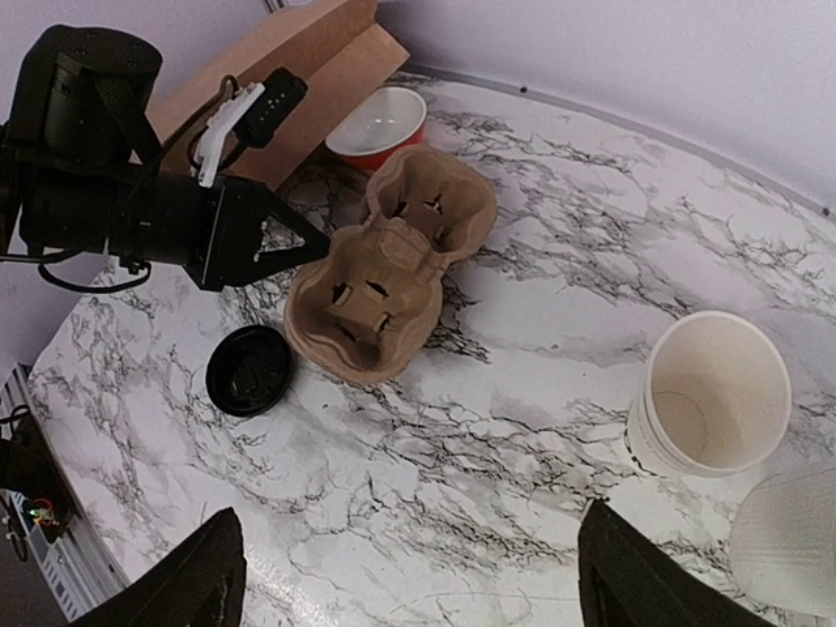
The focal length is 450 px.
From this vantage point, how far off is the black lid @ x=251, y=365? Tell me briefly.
The depth of the black lid @ x=251, y=365 is 412 millimetres.
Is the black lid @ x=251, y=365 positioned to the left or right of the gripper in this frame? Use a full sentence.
With respect to the fingers, the black lid @ x=251, y=365 is located on the left.
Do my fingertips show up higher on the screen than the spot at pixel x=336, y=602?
Yes.
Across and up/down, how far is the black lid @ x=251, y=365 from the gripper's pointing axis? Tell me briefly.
The gripper should go 149 millimetres left and 140 millimetres down.
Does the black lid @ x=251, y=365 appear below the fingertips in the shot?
No.
